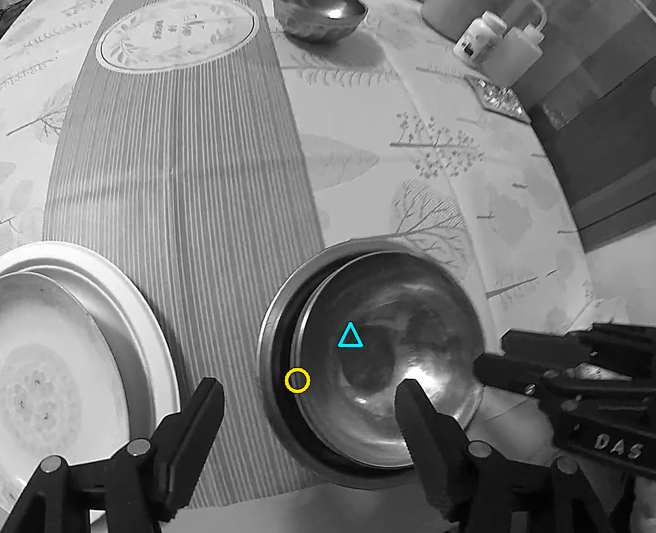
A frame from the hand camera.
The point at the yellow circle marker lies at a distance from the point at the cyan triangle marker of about 38 millimeters.
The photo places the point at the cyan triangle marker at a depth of 165 millimeters.
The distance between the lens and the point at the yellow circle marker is 145 millimeters.
